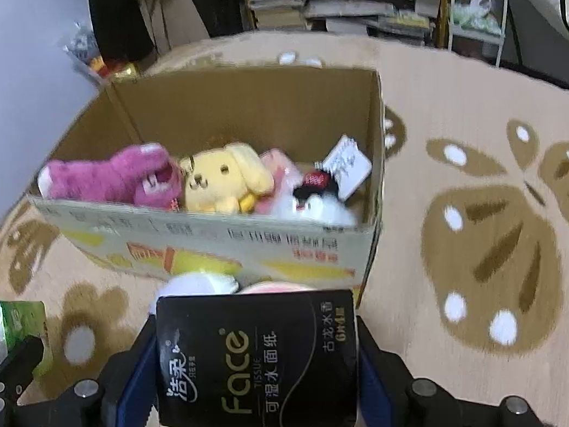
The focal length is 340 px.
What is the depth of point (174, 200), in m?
0.26
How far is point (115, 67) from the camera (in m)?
1.03
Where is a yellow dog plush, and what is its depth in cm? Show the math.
Pixel: (224, 179)
Endpoints: (184, 185), (271, 173)
Size in the image = √((271 - 184)² + (185 - 173)²) = 88 px
Real size ≈ 7.2 cm
Distance from the camera = focal length · real size / size in the image = 340 · 7.2 / 88 = 27.8 cm
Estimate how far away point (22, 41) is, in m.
0.80
